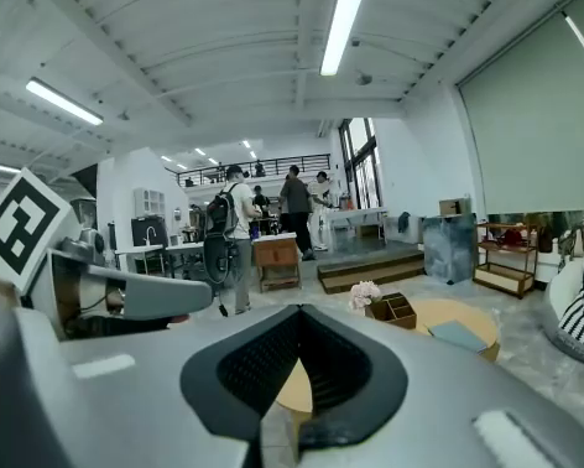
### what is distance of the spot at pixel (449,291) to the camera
The depth is 1.57 m.

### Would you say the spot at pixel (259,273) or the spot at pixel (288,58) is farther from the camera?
It would be the spot at pixel (259,273).

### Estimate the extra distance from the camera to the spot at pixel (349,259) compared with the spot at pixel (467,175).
That's about 1.13 m.

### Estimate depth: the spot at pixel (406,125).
Around 2.51 m.

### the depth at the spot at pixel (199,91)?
Approximately 1.91 m.

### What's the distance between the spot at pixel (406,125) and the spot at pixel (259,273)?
3.34 m or so.

